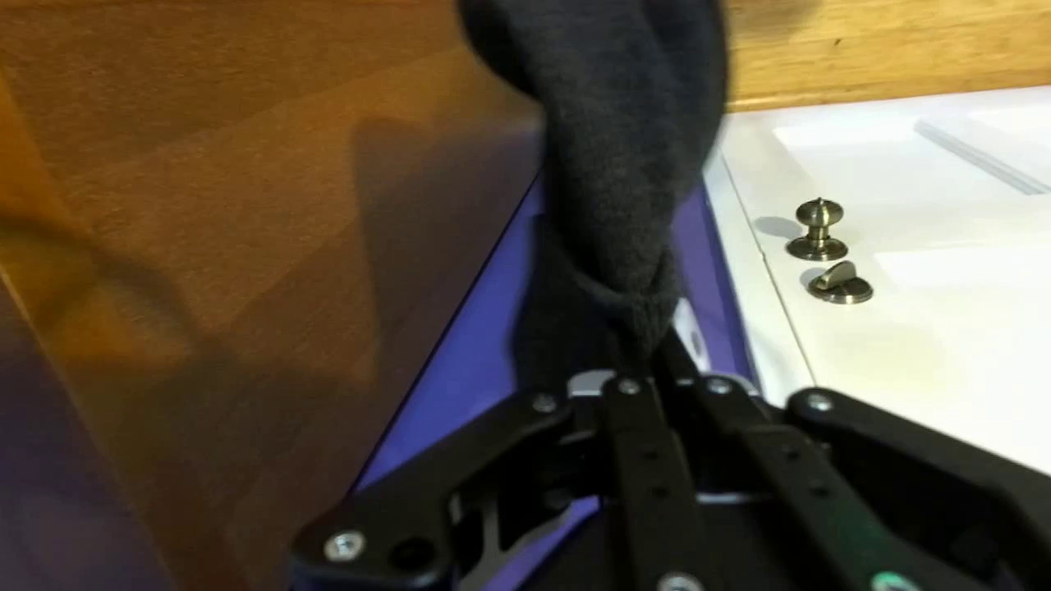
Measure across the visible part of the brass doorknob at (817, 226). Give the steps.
Real size ≈ 7.3 cm
Endpoints: (817, 199), (817, 260)
Size in the image = 260 - 199 = 61 px
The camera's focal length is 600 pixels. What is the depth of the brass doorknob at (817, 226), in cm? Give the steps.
Depth = focal length × real size / size in the image = 600 × 7.3 / 61 = 71.8 cm
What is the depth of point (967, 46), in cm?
137.8
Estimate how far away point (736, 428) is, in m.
0.11
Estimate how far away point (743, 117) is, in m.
1.46
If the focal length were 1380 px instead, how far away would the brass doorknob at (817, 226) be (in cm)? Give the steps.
Depth = focal length × real size / size in the image = 1380 × 7.3 / 61 = 165.1 cm
